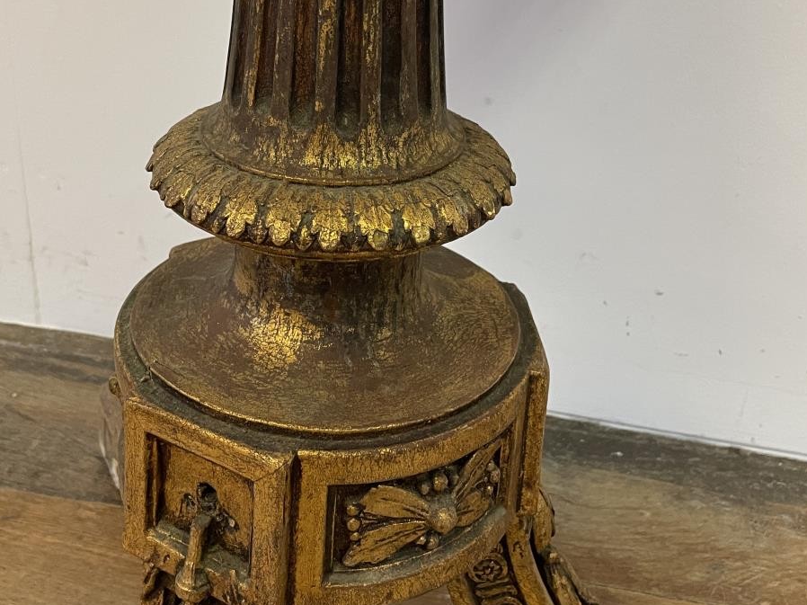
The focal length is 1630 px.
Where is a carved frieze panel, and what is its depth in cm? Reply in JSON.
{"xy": [418, 509], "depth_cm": 67.6}
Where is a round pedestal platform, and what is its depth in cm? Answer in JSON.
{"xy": [323, 342], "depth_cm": 70.7}
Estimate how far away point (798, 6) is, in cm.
92.2
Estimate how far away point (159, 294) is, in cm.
75.7
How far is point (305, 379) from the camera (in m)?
0.693
